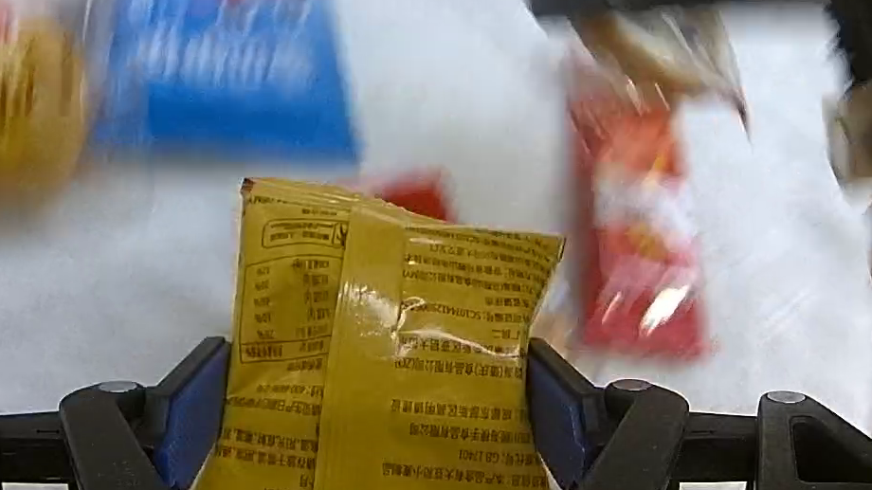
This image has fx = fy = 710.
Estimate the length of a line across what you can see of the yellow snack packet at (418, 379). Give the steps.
Actual size ≈ 3.6 cm
Edges: (326, 371), (524, 389)
Size in pixels = √((524 - 326)² + (389 - 371)²) = 199 px
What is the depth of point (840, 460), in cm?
7.1
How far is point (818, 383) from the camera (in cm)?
28.8
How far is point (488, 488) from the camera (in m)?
0.114
